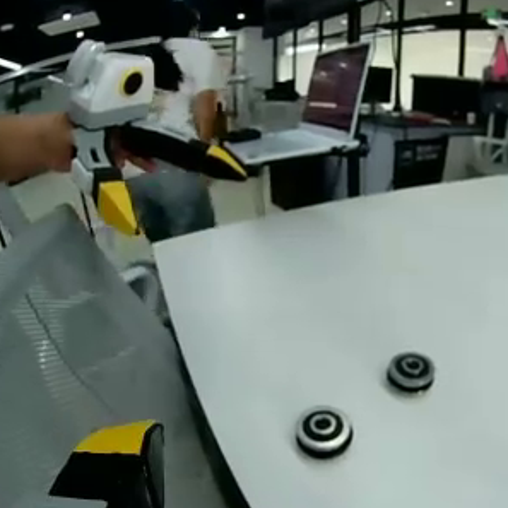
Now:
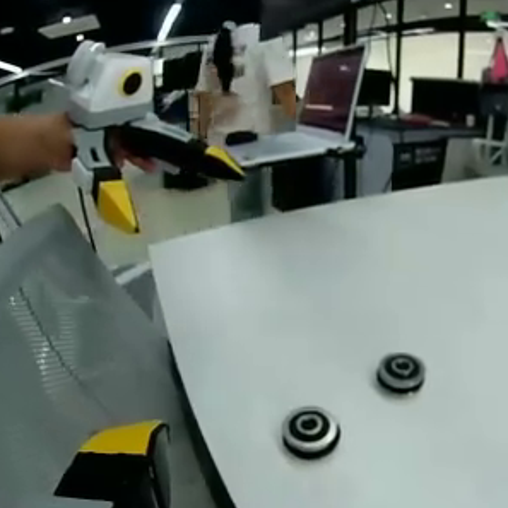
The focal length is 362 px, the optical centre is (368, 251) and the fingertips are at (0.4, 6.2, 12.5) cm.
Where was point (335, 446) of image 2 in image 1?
[348, 446]
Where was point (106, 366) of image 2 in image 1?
[110, 364]
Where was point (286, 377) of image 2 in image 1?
[294, 378]
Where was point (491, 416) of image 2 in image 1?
[499, 415]
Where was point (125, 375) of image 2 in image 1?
[129, 374]
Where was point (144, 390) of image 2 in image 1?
[148, 389]
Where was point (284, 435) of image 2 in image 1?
[298, 434]
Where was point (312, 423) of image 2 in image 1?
[325, 422]
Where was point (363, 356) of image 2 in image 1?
[372, 356]
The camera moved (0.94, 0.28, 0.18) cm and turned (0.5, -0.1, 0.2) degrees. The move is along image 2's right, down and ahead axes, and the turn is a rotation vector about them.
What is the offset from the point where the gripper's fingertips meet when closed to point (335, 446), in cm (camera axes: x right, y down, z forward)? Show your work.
Match in image 1: (348, 446)
Lens distortion: too large to triangulate
Depth by eye ≈ 25.1 cm
Right of the camera ≈ -2.6 cm
Down from the camera ≈ 15.1 cm
Offset = (right, down, depth) - fingertips = (-2.6, 15.1, 25.1) - (0.4, 6.2, 12.5) = (-3.0, 8.9, 12.6) cm
Would closing now pinch that exact spot? no
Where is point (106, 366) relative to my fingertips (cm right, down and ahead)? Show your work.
Match in image 1: (110, 364)
Lens distortion: too large to triangulate
Depth by eye ≈ 21.5 cm
Right of the camera ≈ -20.1 cm
Down from the camera ≈ 8.9 cm
Offset = (right, down, depth) - fingertips = (-20.1, 8.9, 21.5) - (0.4, 6.2, 12.5) = (-20.5, 2.7, 9.0) cm
Would closing now pinch that exact spot? no
